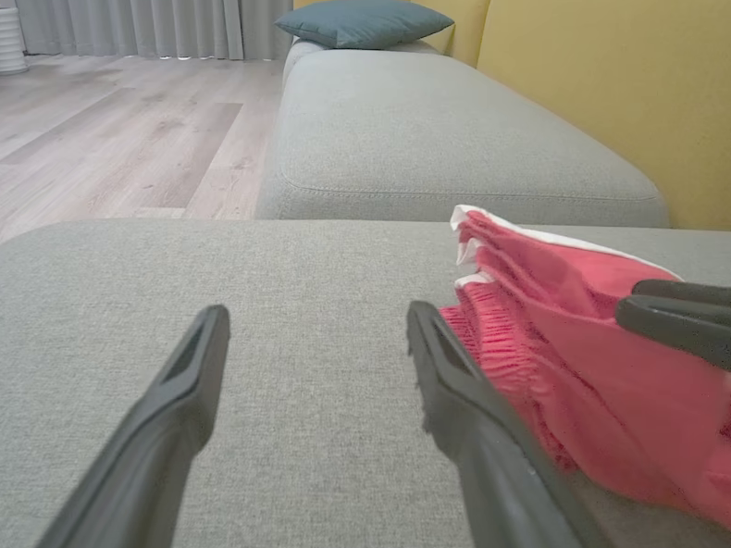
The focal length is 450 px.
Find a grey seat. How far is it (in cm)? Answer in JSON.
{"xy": [408, 139], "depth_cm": 65.1}
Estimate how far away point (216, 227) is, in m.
0.415
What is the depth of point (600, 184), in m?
0.592
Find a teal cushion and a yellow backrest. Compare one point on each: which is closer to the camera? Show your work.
Teal cushion: at (366, 23), depth ≈ 148.6 cm
Yellow backrest: at (704, 39), depth ≈ 59.2 cm
Compare the depths: 59.2 < 148.6
Closer to the camera: yellow backrest
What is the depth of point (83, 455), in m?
0.203
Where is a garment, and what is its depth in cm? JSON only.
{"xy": [679, 435], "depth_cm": 14.8}
